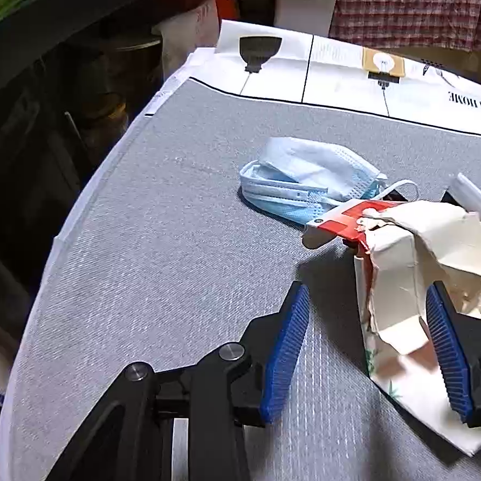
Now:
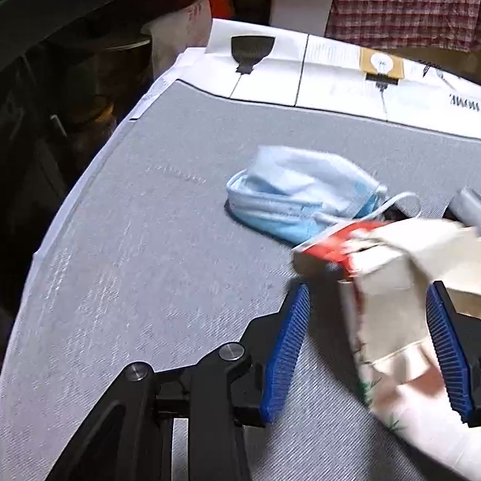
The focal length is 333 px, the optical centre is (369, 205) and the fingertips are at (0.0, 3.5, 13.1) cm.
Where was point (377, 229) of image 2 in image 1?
[388, 209]
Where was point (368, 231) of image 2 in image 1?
[379, 210]
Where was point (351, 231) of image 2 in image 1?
[363, 209]
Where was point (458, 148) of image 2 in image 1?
[456, 142]
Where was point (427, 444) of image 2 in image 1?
[426, 414]
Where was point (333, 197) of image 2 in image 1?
[338, 183]
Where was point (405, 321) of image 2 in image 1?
[409, 295]
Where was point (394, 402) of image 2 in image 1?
[395, 371]
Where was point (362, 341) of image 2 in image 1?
[370, 312]
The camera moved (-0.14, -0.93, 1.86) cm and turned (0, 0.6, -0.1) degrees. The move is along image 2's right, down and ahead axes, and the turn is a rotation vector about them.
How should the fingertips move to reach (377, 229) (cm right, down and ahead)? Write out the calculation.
In image 1: (388, 209)
Lens distortion: small
Corrected for the turn = (388, 209) rotated by (0, -0.6, 0.1) degrees = (384, 209)
Parallax in y = 209 - 229 = -20 px
Pixels from centre = 209 - 205 = 4 px
Depth = (focal length * move down - pixels from centre * move ahead) / parallax = (333 * (-0.93) - 4 * 1.86) / (-20) = (-309.69 - 7.44) / (-20) = -317.13 / (-20) = 15.9 cm
Right of the camera = (x - centre x) * depth / focal length = (377 - 369) * 15.9 / 333 = 0.4 cm
Down from the camera = (y - centre y) * depth / focal length = (229 - 205) * 15.9 / 333 = 1.1 cm
From the fingertips = (right, down, depth) - fingertips = (0.4, 1.1, 15.9) - (0.0, 3.5, 13.1) = (0.4, -2.4, 2.8) cm
Between the fingers? no
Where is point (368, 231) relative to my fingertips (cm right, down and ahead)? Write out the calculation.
In image 1: (379, 210)
Lens distortion: small
Corrected for the turn = (379, 210) rotated by (0, -0.6, 0.1) degrees = (376, 210)
Parallax in y = 210 - 231 = -21 px
Pixels from centre = 210 - 205 = 5 px
Depth = (focal length * move down - pixels from centre * move ahead) / parallax = (333 * (-0.93) - 5 * 1.86) / (-21) = (-309.69 - 9.3) / (-21) = -318.99 / (-21) = 15.2 cm
Right of the camera = (x - centre x) * depth / focal length = (368 - 369) * 15.2 / 333 = 0.0 cm
Down from the camera = (y - centre y) * depth / focal length = (231 - 205) * 15.2 / 333 = 1.2 cm
From the fingertips = (right, down, depth) - fingertips = (0.0, 1.2, 15.2) - (0.0, 3.5, 13.1) = (0.0, -2.3, 2.1) cm
Between the fingers? no
